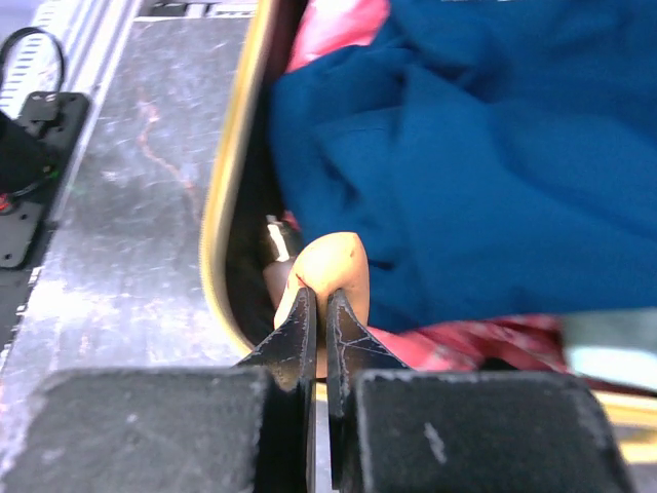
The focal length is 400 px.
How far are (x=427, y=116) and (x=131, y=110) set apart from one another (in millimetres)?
348

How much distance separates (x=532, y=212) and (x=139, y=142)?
381mm

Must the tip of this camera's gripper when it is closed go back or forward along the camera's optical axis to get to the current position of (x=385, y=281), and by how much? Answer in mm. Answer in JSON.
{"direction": "forward", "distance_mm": 55}

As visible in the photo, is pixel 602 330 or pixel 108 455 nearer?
pixel 108 455

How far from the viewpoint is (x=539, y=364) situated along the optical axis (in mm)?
228

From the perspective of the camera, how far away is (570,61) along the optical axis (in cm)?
27.8

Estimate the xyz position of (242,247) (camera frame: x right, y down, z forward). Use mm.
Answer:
(-56, -1, 265)

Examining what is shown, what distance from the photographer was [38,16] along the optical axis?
1.610 ft

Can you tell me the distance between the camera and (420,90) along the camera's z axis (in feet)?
0.763

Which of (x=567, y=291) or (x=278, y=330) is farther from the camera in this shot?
(x=567, y=291)

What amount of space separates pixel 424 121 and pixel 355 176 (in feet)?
0.151

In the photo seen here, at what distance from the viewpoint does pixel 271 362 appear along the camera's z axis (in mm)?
81

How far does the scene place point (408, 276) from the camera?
192mm

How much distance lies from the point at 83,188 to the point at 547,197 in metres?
0.404

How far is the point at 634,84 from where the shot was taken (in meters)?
0.256

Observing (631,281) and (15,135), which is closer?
(631,281)

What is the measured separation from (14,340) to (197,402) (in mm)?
407

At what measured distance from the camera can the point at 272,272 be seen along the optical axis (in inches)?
11.05

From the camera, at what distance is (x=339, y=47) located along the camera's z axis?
1.153 feet

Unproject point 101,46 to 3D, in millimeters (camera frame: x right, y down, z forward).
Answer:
(-267, -236, 465)

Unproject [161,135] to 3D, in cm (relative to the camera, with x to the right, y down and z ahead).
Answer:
(-17.2, -11.6, 41.1)

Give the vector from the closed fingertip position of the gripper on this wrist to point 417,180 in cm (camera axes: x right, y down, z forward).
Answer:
(4.4, -4.9, 4.2)

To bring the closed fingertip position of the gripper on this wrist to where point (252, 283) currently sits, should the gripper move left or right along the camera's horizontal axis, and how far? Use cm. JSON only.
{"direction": "left", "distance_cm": 4.9}

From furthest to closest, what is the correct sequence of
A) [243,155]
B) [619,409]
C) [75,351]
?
[75,351], [243,155], [619,409]

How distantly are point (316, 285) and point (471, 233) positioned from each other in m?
0.082

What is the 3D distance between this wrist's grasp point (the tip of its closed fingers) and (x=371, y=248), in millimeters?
76

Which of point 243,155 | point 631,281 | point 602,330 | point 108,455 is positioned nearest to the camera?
point 108,455
